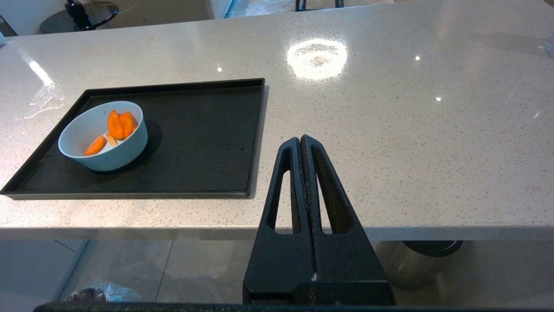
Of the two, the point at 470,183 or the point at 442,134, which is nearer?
the point at 470,183

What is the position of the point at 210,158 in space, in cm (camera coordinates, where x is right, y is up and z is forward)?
(-10.0, 0.1, 40.5)

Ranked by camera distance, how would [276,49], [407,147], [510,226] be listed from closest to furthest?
1. [510,226]
2. [407,147]
3. [276,49]

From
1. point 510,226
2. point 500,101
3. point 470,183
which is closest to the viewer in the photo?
point 510,226

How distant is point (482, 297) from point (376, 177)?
736 millimetres

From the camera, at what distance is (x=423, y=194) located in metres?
0.335

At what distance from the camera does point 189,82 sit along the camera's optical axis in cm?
54.7

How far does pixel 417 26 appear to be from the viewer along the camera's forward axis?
0.597m

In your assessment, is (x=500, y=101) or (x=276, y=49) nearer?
(x=500, y=101)

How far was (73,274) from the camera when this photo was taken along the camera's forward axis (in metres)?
1.129

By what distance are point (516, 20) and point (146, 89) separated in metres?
0.754

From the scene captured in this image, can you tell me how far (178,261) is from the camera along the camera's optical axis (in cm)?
115.9

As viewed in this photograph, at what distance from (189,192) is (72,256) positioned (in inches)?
42.52

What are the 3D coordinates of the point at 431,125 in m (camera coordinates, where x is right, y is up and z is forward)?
(0.225, 0.050, 0.407)

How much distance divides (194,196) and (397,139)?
293 mm

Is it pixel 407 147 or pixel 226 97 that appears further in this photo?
pixel 226 97

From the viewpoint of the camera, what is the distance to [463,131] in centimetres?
39.3

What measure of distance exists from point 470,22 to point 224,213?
2.097 ft

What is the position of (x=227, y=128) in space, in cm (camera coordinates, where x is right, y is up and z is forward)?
(-8.1, 4.8, 44.3)

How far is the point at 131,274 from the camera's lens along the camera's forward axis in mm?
1143

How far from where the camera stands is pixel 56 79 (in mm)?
611

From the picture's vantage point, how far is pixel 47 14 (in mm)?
1589

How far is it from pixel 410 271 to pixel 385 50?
70.9 centimetres
